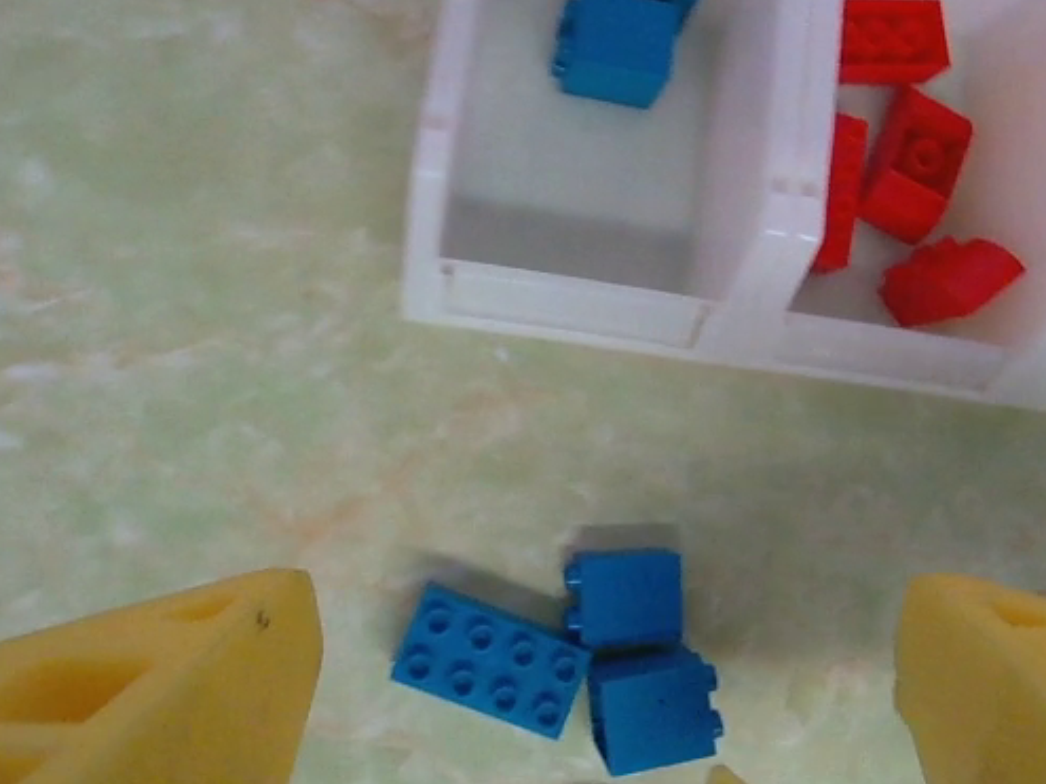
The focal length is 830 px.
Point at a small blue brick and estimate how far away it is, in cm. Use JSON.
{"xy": [474, 656], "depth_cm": 28.9}
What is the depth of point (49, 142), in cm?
30.1
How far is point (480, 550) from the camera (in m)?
0.313
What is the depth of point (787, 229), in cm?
26.9
